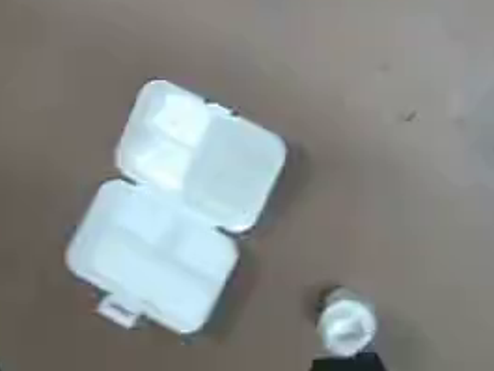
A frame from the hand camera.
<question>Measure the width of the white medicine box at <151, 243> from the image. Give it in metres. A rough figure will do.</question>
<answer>Approximately 0.10 metres</answer>
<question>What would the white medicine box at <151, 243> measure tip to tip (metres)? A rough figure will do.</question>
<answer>Approximately 0.17 metres</answer>
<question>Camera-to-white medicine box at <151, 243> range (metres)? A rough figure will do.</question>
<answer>Approximately 0.51 metres</answer>
